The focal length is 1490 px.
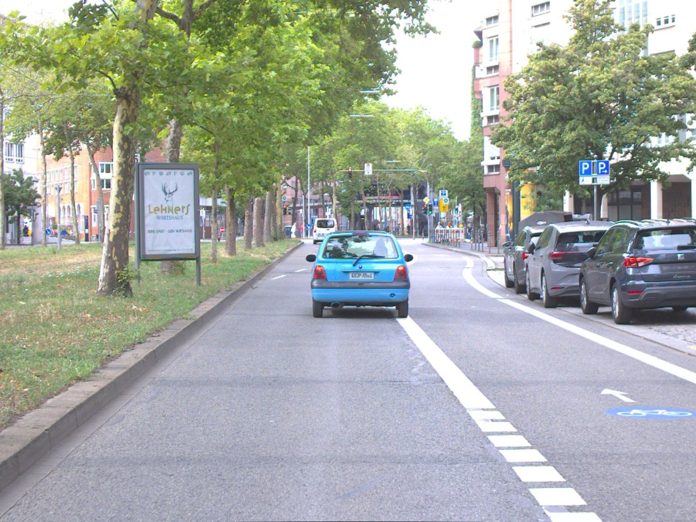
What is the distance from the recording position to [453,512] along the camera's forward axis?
7815 millimetres

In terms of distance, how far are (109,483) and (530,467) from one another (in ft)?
8.43

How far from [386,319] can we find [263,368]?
26.6 feet

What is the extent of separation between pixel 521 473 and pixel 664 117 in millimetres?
39210

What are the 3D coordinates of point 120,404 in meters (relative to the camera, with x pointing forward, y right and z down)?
(12.22, -1.87, 1.17)

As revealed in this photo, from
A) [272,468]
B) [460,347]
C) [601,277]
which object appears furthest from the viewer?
[601,277]

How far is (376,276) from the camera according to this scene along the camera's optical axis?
23.0 m

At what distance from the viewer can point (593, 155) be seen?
4878 centimetres

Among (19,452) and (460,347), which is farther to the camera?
(460,347)

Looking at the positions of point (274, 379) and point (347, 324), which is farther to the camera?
point (347, 324)

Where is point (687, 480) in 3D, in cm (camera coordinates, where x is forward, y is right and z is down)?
(888, 202, 130)

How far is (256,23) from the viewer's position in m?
37.6

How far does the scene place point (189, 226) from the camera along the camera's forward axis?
30.4m

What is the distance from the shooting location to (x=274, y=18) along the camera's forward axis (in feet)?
123

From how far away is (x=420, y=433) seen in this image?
10.7m

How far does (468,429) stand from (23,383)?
3691 millimetres

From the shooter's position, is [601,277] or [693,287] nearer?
[693,287]

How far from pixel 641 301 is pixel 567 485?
43.4ft

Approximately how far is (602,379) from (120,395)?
16.2 feet

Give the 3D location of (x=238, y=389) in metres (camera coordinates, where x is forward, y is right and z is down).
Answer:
(13.51, -1.00, 1.16)

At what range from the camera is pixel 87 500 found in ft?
26.8

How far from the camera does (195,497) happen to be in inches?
324

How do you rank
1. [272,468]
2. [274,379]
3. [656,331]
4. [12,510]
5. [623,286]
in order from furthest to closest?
[623,286] > [656,331] > [274,379] > [272,468] > [12,510]
